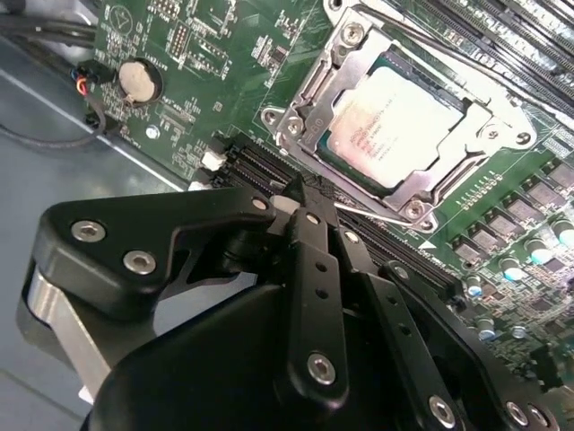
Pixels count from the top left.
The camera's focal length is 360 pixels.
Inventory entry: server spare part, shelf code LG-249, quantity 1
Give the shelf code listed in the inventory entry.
LG-249
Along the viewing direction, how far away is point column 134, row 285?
Looking through the camera, point column 134, row 285 is about 65mm away.
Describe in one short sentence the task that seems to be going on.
A gripper seems to be working on the memory slots of a computer board.
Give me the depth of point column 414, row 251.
In camera coordinates, point column 414, row 251 has a depth of 186mm.
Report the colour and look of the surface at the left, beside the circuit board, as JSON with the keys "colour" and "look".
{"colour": "grey", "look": "smooth and flat"}
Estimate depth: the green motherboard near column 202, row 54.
Relative to the camera, the green motherboard near column 202, row 54 sits at a depth of 165mm.
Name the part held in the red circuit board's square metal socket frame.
The board is green; it holds a processor.
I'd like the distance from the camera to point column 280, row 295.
The estimated depth of point column 280, row 295 from the camera is 85mm.
